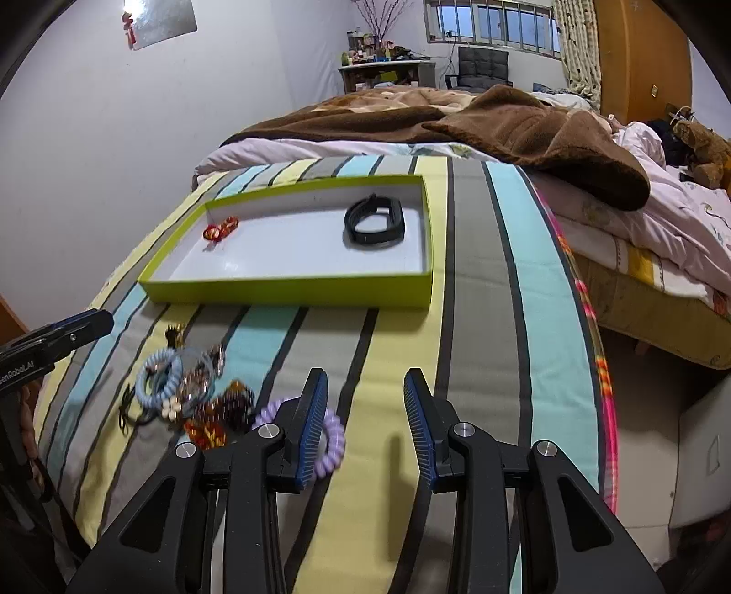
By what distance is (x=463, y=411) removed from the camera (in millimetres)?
140

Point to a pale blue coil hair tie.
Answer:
(157, 378)

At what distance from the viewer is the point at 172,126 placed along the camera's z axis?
0.93 m

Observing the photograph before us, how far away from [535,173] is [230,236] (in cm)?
51.6

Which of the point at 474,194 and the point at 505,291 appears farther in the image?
the point at 474,194

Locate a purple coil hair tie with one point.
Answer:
[331,441]

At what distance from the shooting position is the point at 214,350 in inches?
7.24

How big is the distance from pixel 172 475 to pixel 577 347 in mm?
213

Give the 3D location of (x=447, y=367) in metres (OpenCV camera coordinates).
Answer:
(0.050, 0.036, 0.160)

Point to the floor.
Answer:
[648, 411]

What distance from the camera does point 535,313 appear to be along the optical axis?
0.17m

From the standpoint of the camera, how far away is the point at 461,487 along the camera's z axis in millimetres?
63

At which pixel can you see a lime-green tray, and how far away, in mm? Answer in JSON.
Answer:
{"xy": [292, 292], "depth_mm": 193}

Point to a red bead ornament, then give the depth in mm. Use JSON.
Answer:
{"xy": [220, 228], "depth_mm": 288}

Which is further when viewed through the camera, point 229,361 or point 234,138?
point 234,138

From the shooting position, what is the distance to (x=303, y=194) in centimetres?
29.3

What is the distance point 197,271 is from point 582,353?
13.64 inches

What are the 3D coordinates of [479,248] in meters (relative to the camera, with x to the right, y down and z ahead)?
(0.099, -0.050, 0.224)

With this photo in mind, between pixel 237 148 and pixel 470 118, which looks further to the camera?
pixel 237 148

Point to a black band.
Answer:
[375,223]

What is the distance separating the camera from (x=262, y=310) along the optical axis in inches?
8.33

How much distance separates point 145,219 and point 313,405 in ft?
4.74

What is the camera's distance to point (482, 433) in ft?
0.24
